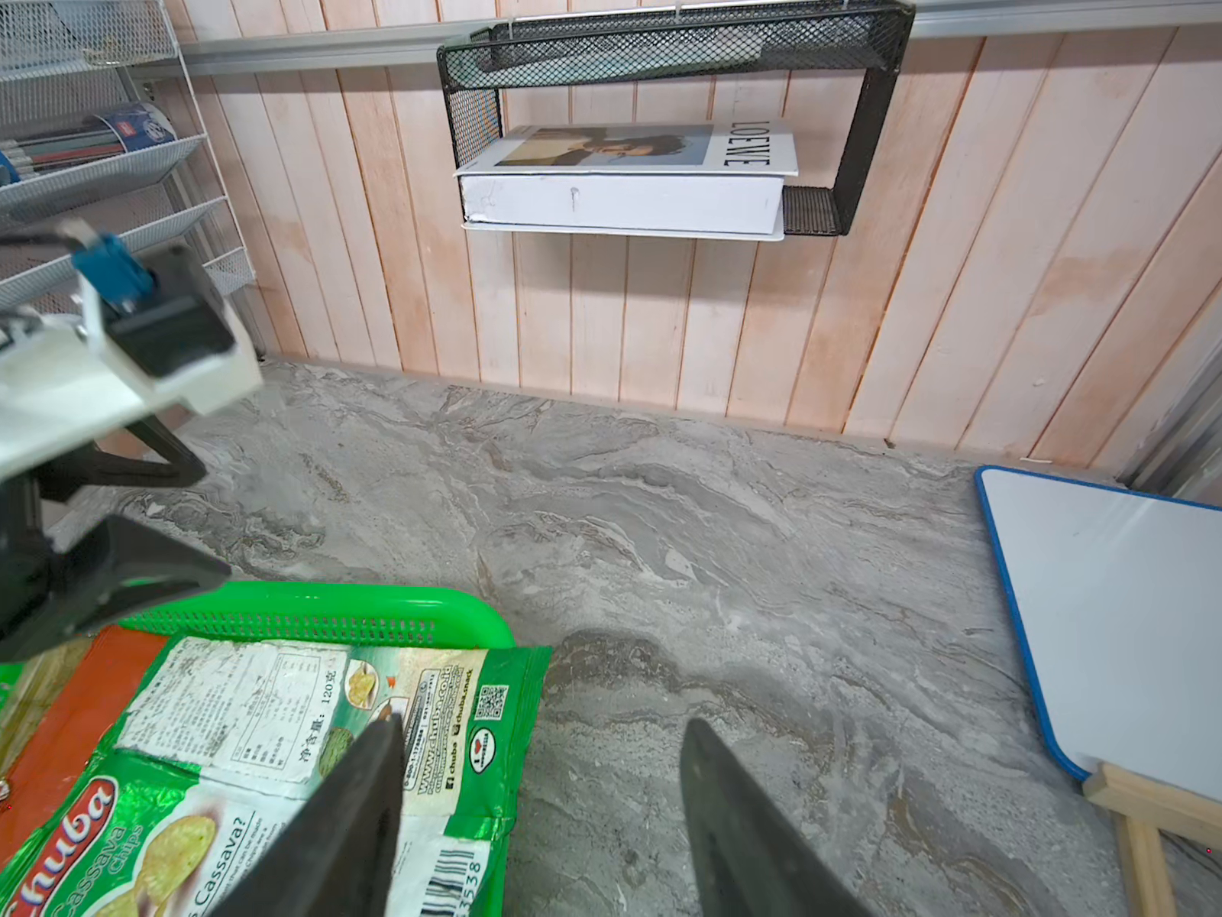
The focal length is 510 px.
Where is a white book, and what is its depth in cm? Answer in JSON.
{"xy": [644, 179], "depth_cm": 40.1}
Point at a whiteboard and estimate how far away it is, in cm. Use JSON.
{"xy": [1117, 635], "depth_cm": 39.8}
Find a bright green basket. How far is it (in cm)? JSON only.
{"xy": [313, 606], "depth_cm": 37.3}
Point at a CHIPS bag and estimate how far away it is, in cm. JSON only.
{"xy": [242, 720], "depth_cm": 34.5}
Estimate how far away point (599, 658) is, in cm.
42.9
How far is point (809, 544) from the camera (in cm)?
49.9
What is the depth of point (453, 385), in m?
0.760
